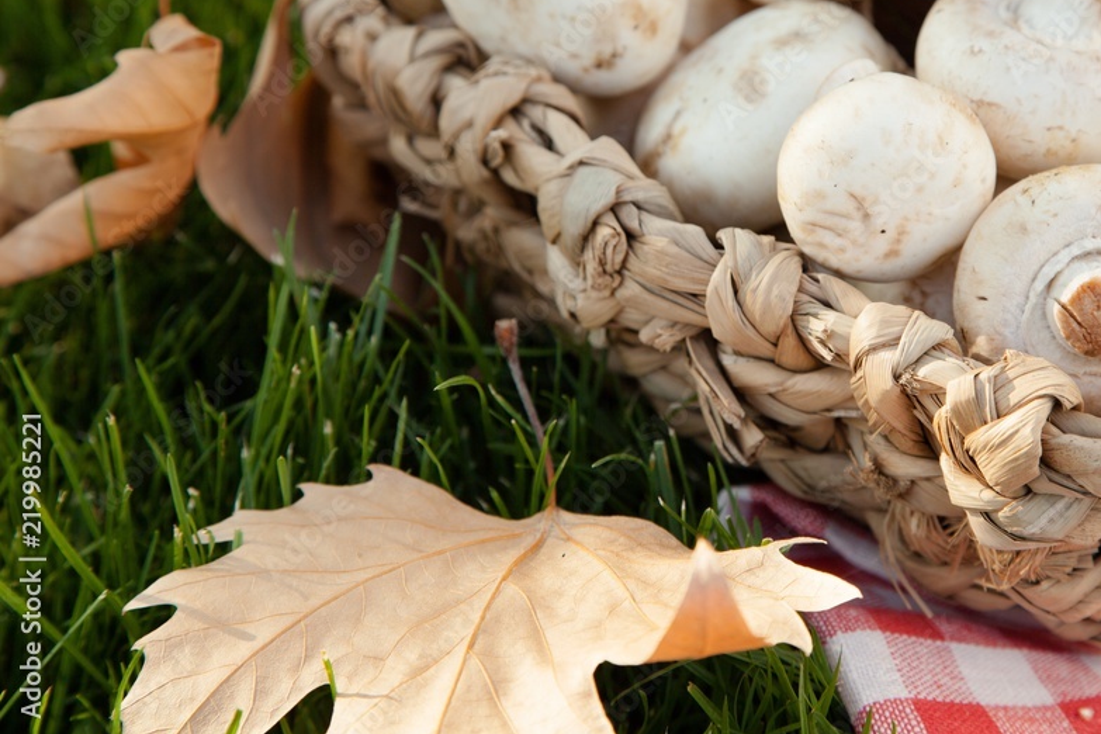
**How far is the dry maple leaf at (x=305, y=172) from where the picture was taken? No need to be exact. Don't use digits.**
forty-two centimetres

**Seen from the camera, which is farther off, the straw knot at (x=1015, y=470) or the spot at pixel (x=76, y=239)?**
the spot at pixel (x=76, y=239)

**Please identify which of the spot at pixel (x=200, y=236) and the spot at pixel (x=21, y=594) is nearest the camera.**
the spot at pixel (x=21, y=594)

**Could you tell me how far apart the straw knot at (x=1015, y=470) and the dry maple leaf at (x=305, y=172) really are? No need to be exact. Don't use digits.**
twenty centimetres

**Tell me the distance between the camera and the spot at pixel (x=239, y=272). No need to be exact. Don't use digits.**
forty-three centimetres

